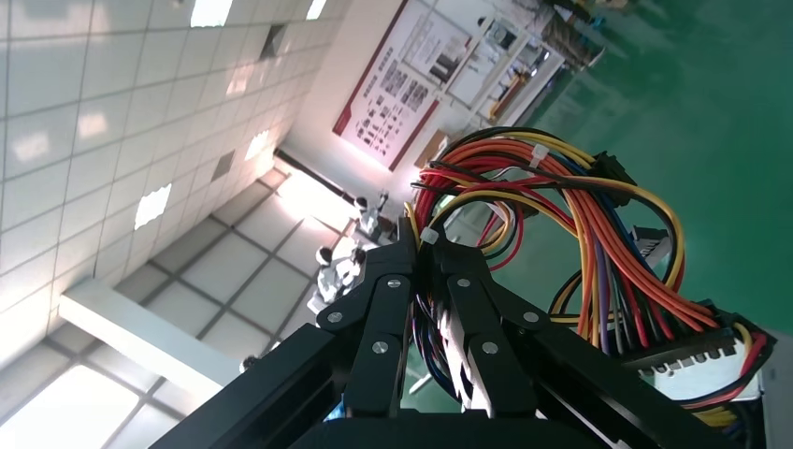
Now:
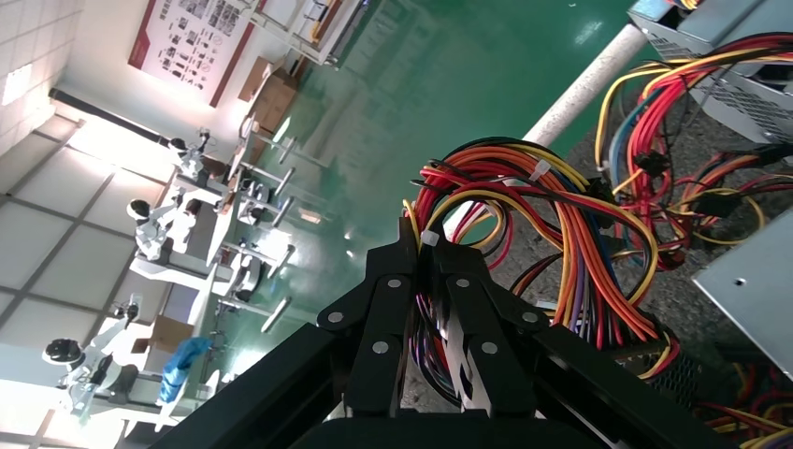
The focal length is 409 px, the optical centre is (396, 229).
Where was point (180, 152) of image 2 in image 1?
[361, 209]
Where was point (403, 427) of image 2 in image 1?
on the gripper
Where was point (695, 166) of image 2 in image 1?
out of view
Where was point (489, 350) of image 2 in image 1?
on the gripper
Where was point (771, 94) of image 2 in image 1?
out of view
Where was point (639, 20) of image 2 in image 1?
out of view
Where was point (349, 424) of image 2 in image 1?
on the gripper
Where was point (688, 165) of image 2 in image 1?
out of view
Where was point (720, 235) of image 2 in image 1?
out of view
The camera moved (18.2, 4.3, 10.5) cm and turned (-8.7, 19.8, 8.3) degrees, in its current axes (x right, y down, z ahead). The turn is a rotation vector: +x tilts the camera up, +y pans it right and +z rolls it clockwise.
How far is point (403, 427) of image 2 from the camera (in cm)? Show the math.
Match in image 1: it moves with the camera, so can't triangulate
Depth by eye ≈ 6.8 cm
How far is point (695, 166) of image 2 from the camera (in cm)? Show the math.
Match in image 1: out of view, so can't triangulate
Depth by eye ≈ 37.6 cm
